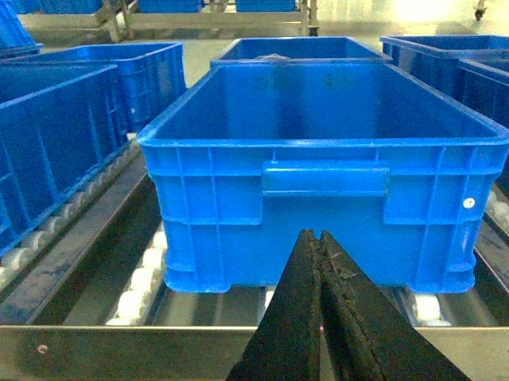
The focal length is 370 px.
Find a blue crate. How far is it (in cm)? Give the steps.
Location: (353, 150)
Edges: (151, 177), (497, 177)
Size in the image = 497 - 151 = 346 px
Real size ≈ 29.8 cm
Distance from the camera = focal length · real size / size in the image = 370 · 29.8 / 346 = 31.9 cm
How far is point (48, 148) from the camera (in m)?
0.525
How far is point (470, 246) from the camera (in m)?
0.347
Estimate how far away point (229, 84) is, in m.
0.685
